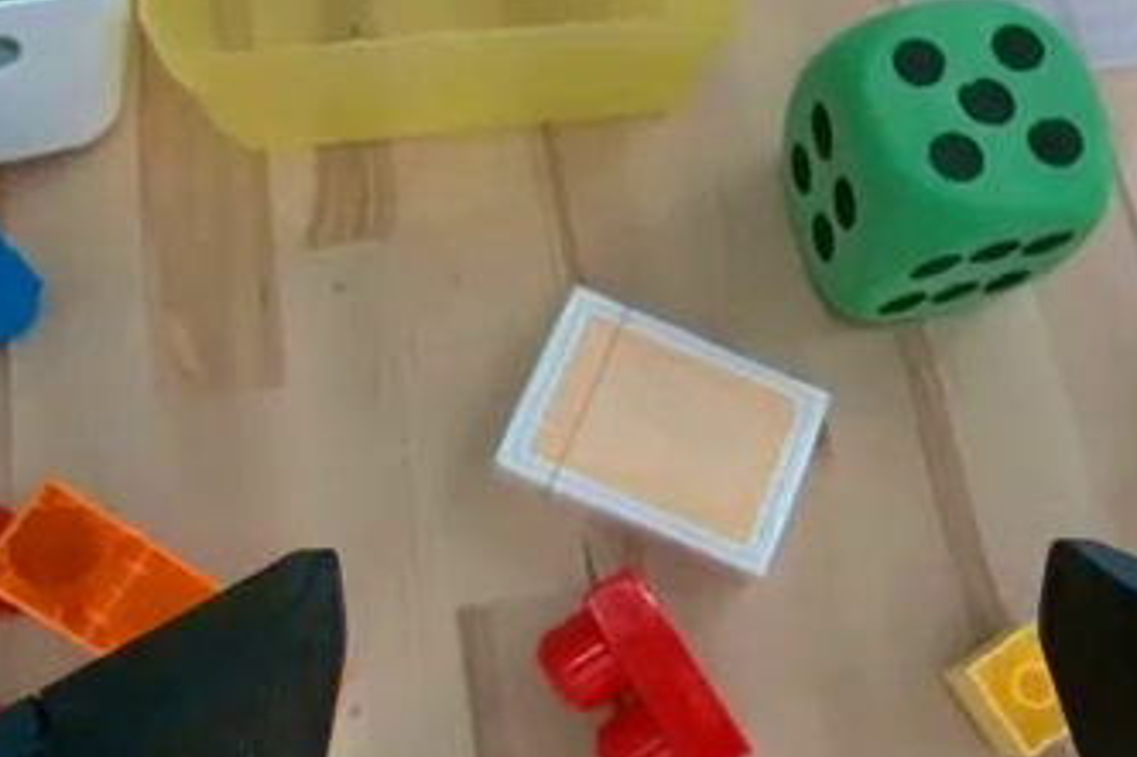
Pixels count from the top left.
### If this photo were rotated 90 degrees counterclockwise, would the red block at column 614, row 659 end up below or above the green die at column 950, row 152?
Below

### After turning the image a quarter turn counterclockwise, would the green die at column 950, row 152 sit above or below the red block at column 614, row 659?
Above

